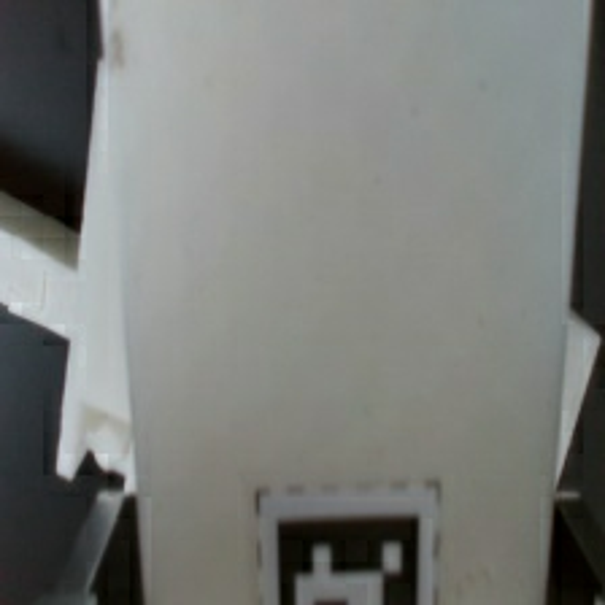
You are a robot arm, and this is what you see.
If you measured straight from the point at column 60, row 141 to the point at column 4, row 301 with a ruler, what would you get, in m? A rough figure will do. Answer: It's about 0.05 meters.
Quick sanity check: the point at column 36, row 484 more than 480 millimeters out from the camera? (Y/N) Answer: N
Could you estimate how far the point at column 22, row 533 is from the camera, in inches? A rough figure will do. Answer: The camera is 10 inches from the point at column 22, row 533.
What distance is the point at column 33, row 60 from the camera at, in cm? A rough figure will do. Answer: The camera is 22 centimeters from the point at column 33, row 60.
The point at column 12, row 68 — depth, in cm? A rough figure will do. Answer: Roughly 22 centimeters.
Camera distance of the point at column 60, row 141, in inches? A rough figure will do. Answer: Looks like 9 inches.
